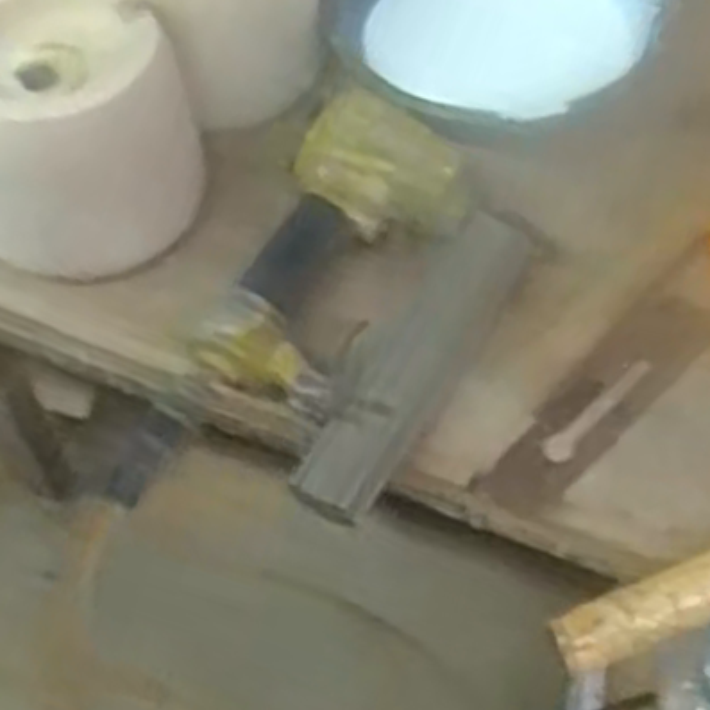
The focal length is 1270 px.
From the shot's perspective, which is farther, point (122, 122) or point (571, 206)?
point (571, 206)

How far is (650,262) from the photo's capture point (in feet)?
2.397

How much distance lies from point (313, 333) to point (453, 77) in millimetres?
216

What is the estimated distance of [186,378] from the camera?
0.729 m

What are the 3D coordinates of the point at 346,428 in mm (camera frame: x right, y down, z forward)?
(-4, 38, 663)

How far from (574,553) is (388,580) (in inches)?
25.67

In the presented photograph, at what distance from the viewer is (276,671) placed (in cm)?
127.2

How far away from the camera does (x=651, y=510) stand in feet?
2.124

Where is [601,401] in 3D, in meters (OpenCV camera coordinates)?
(0.134, 0.025, 0.682)

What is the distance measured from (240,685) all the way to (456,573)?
0.237m

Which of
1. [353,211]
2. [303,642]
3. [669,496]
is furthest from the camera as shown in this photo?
[303,642]

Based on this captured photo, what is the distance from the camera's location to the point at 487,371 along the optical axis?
2.288 ft

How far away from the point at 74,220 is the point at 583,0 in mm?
363

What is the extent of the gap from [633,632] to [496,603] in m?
0.689

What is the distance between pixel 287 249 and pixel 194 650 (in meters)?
0.695

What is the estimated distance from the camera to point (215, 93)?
0.767 meters

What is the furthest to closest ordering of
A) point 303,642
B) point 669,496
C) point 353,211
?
1. point 303,642
2. point 353,211
3. point 669,496

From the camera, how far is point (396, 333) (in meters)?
0.714

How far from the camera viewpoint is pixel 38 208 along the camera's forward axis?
2.300ft

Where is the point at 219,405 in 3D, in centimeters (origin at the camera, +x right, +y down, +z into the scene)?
(-7.5, 2.8, 72.6)

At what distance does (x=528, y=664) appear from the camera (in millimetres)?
1230

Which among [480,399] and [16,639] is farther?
[16,639]

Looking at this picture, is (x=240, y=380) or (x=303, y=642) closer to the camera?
(x=240, y=380)
